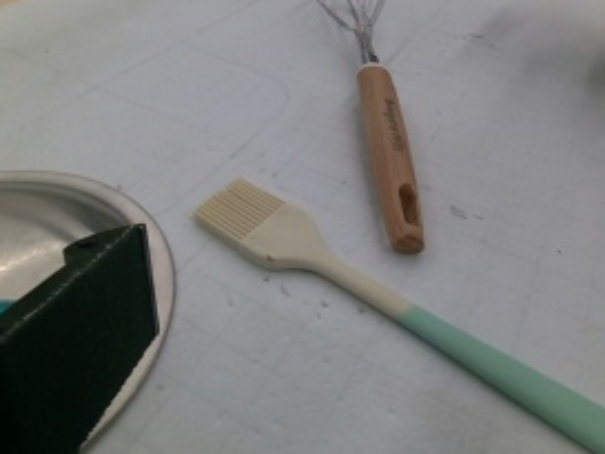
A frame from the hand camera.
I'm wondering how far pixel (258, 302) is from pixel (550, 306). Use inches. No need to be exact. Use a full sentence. The distance from pixel (550, 306) to pixel (258, 302) is 5 in.
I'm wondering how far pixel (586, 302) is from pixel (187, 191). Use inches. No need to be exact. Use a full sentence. The distance from pixel (187, 191) to pixel (586, 302) is 7 in.
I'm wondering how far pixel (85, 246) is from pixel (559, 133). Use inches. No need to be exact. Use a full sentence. The distance from pixel (559, 133) to pixel (85, 246) is 11 in.
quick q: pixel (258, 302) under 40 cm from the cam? Yes
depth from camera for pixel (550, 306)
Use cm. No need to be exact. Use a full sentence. Pixel (550, 306) lies at roughly 19 cm from the camera.
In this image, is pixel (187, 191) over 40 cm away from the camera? No
